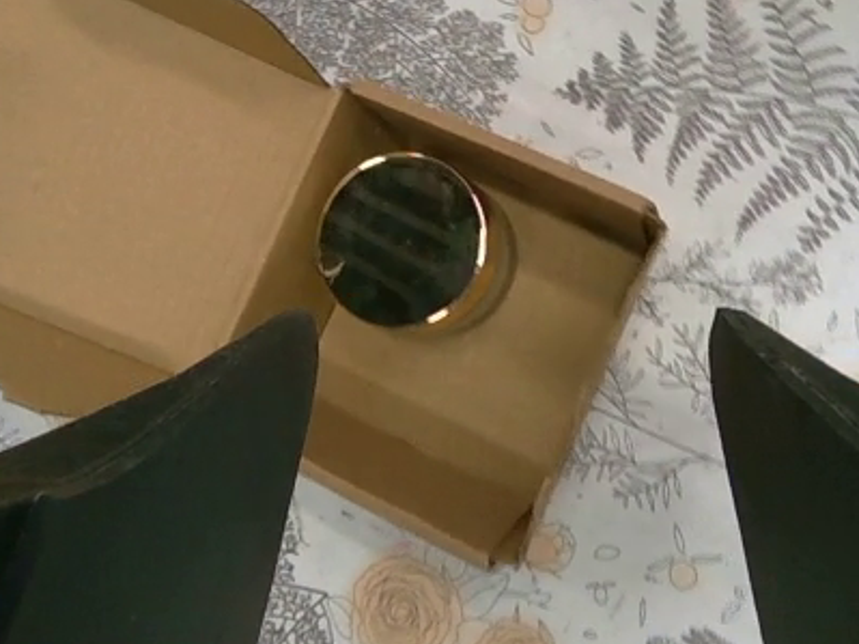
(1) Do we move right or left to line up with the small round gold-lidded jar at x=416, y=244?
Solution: left
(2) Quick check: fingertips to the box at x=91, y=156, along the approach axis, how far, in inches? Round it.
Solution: 4
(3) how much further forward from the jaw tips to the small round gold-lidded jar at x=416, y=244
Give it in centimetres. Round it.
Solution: 8
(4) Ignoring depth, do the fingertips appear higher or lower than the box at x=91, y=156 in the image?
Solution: lower
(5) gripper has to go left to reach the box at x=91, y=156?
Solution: yep
